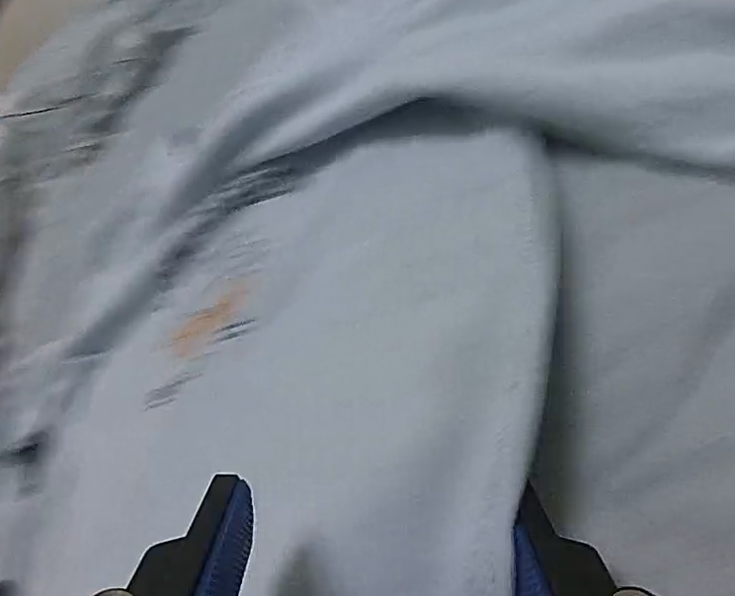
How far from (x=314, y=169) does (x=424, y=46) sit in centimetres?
8.0

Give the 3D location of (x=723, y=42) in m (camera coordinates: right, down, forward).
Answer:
(0.097, -0.072, 0.136)

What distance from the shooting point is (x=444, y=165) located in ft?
0.66

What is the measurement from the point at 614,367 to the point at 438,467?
45 mm

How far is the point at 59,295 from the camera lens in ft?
1.93

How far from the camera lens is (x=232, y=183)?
12.91 inches

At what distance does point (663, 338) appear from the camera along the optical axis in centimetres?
12.2

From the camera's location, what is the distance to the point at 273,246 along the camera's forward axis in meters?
0.27

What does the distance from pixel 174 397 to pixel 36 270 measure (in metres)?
0.47

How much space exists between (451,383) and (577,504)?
0.135 ft

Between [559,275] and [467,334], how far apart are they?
0.03 metres

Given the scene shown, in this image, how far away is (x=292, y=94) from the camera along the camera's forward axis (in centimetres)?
27.9

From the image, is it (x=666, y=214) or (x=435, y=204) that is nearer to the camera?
(x=666, y=214)

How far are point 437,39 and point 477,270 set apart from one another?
0.347 feet

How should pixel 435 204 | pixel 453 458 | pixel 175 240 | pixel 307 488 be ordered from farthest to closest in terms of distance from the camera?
pixel 175 240 > pixel 435 204 > pixel 307 488 > pixel 453 458

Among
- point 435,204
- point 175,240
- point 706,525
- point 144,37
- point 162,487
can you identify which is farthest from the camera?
point 144,37

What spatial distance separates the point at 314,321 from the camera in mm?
209

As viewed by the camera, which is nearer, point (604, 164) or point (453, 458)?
point (453, 458)

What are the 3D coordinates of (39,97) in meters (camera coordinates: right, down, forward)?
(-0.479, -0.302, 0.764)

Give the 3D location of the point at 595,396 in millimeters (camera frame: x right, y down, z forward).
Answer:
(51, 21, 128)

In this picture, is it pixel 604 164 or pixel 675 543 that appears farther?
pixel 604 164

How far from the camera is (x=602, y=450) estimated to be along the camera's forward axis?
0.393ft

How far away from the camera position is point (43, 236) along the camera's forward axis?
0.66 m
